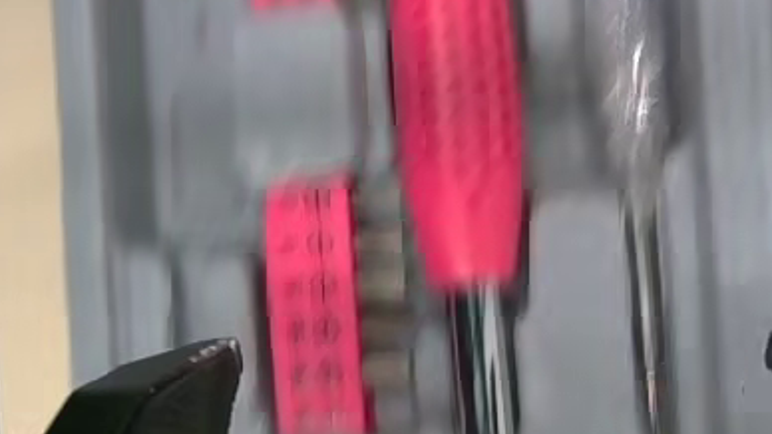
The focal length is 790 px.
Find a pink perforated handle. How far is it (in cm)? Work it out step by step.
Location: (458, 106)
Opposite edges: (393, 51), (514, 42)
Apparent size = √((514 - 393)² + (51 - 42)²) = 121 px
True size ≈ 2.1 cm
Distance = focal length × true size / apparent size = 790 × 2.1 / 121 = 13.7 cm
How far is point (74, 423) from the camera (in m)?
0.070
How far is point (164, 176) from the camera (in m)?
0.147
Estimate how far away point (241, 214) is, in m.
0.144
